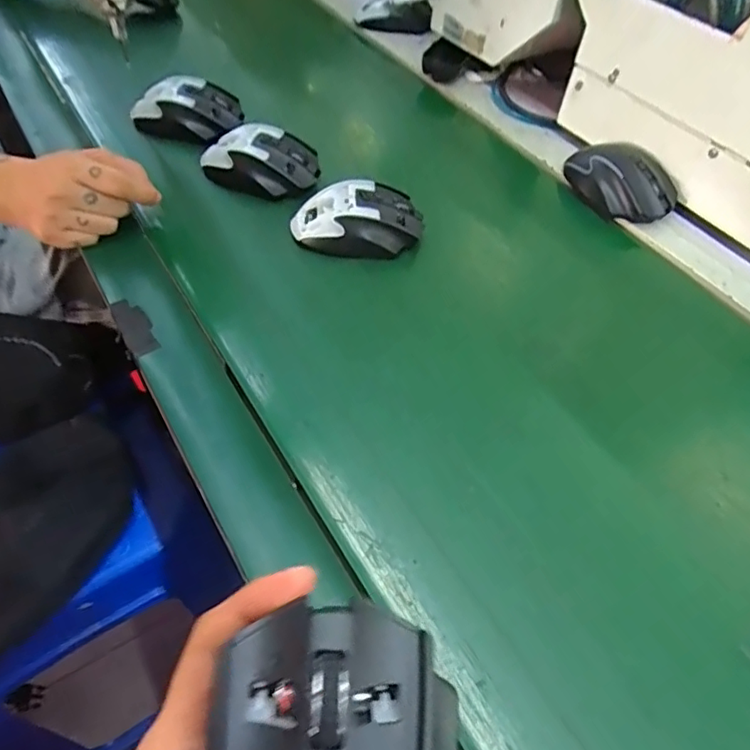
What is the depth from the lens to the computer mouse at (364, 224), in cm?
51.5
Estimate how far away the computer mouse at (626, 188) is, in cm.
56.6
